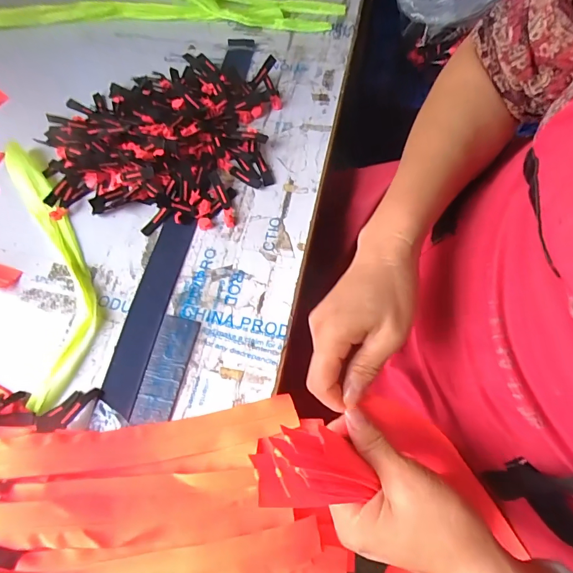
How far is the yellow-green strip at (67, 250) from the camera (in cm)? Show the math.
Endpoints: (14, 141), (40, 414)
Physical span: about 29.8 cm
Apparent span = sqrt((40 - 14)^2 + (414 - 141)^2) = 274 px
Focal length: about 370 px
Distance from the camera = focal length * physical span / apparent span = 370 * 29.8 / 274 = 40.2 cm
